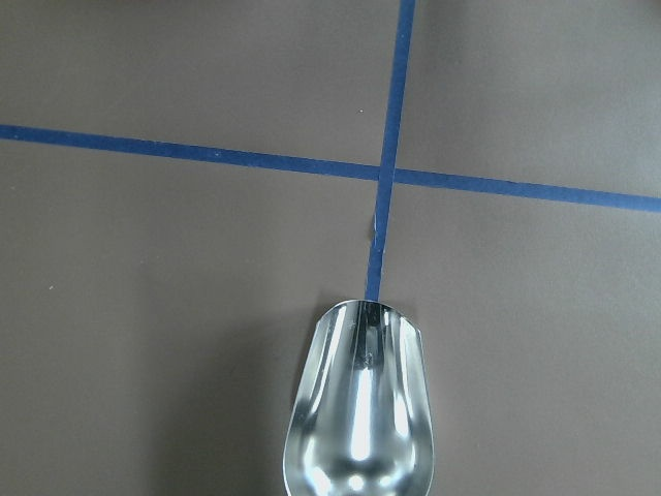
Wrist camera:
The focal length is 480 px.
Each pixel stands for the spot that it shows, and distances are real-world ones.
How far do you reckon the spot at pixel x=605, y=58 is from the spot at pixel x=615, y=299?
16.9 cm

what is distance of the spot at pixel x=255, y=131 to the camera
33.1 cm

Tell me the distance from the camera to the spot at pixel x=615, y=299.
34.1 cm

Find the depth of the spot at pixel x=172, y=64.
32.8 cm

